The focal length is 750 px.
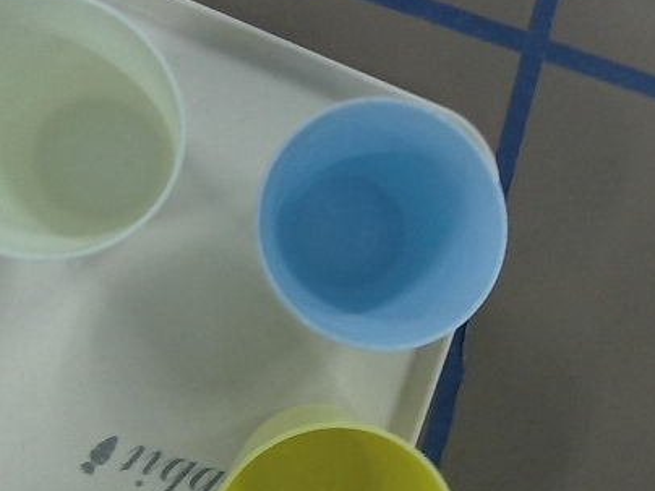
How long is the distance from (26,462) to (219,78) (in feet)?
0.529

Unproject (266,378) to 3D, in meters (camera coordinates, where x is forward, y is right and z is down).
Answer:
(0.297, -0.023, 0.052)

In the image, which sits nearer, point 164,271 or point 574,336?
point 164,271

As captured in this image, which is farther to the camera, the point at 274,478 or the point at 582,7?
the point at 582,7

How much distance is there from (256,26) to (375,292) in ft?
0.379

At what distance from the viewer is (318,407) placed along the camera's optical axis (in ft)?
0.977

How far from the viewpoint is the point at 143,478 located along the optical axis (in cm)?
29.3

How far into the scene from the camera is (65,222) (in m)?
0.282

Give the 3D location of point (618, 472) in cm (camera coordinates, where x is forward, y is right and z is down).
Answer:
(31.6, 12.5, 9.8)

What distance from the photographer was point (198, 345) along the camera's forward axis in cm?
29.5

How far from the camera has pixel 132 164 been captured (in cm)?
29.0

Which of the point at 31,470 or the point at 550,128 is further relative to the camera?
the point at 550,128

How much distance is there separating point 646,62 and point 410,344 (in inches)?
7.42

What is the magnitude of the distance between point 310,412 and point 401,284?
6.0 centimetres

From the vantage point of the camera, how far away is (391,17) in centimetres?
30.9

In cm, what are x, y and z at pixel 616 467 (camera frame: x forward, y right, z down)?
(31.6, 12.4, 9.6)

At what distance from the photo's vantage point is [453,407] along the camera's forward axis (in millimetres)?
309

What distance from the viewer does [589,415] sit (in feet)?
1.035

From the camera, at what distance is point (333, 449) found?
0.977ft

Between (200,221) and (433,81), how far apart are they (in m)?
0.111

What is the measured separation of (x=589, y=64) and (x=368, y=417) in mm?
177
